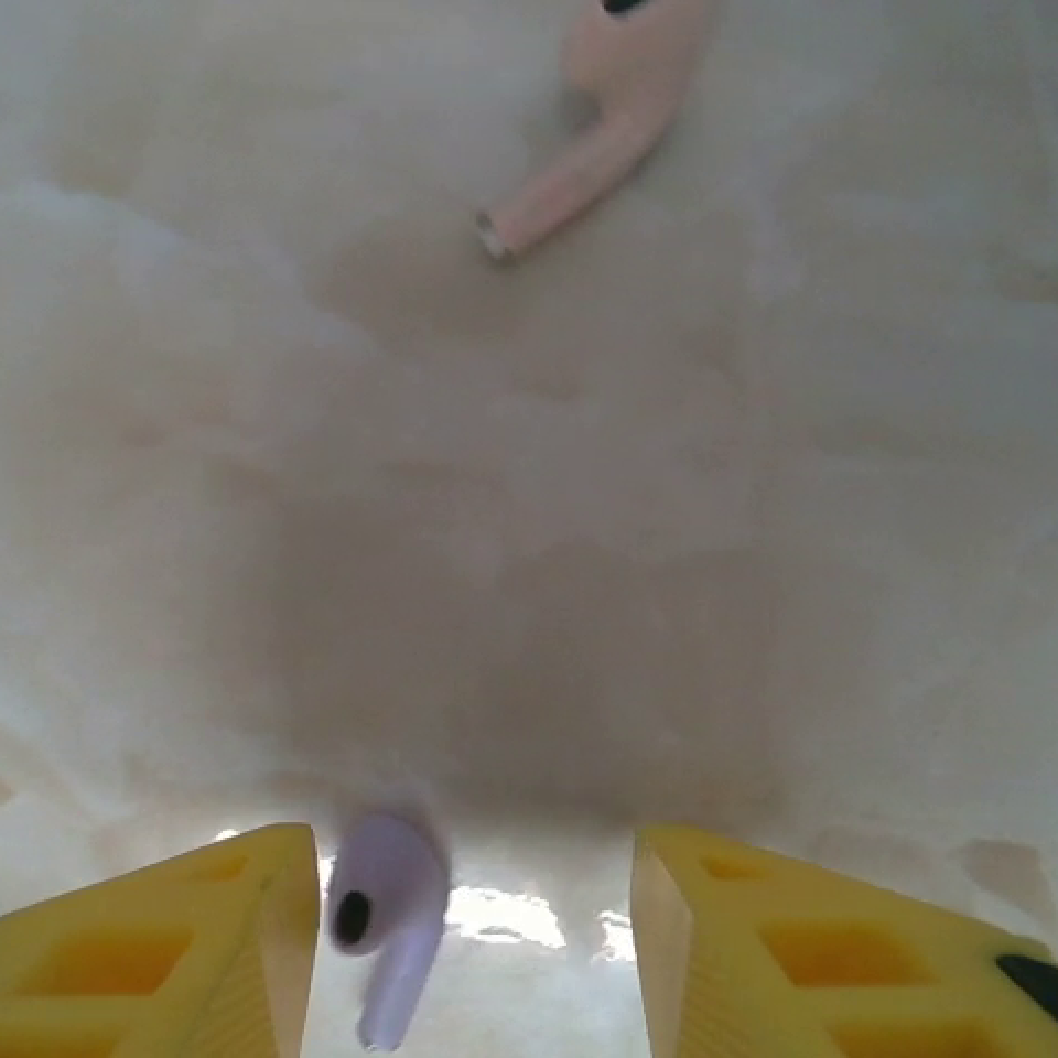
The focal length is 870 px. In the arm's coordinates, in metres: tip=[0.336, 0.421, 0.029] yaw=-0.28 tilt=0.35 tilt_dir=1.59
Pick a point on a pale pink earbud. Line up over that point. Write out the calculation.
Pale pink earbud: pixel (627, 115)
Spot straight below the gripper: (488, 802)
Error right in the picture ≈ 0.014 m
Error up in the picture ≈ 0.080 m
Picture right, in the arm's axes = (cos(yaw), sin(yaw)) = (cos(-0.28), sin(-0.28)) = (0.961, -0.276)
Picture up, in the arm's axes = (-sin(yaw), cos(yaw)) = (0.276, 0.961)
Move = error right × picture right + error up × picture up = 0.014 × (0.961, -0.276) + 0.080 × (0.276, 0.961) = (0.036, 0.073) m
Target = tip + move = (0.336, 0.421) + (0.036, 0.073) = (0.372, 0.494) m
Distance to move = √(0.036² + 0.073²) = 0.081 m
Lined up before the move (within 0.02 m)? 0.081 ≥ 0.02, so no
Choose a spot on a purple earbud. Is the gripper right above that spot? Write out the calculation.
Purple earbud: pixel (386, 915)
Spot straight below the gripper: (488, 802)
Error right in the picture ≈ -0.011 m
Error up in the picture ≈ -0.008 m
Picture right, in the arm's axes = (cos(yaw), sin(yaw)) = (cos(-0.28), sin(-0.28)) = (0.961, -0.276)
Picture up, in the arm's axes = (-sin(yaw), cos(yaw)) = (0.276, 0.961)
Move = error right × picture right + error up × picture up = -0.011 × (0.961, -0.276) + (-0.008) × (0.276, 0.961) = (-0.013, -0.005) m
Target = tip + move = (0.336, 0.421) + (-0.013, -0.005) = (0.323, 0.416) m
Distance to move = √((-0.013)² + (-0.005)²) = 0.014 m
Lined up (within 0.02 m)? 0.014 < 0.02, so yes
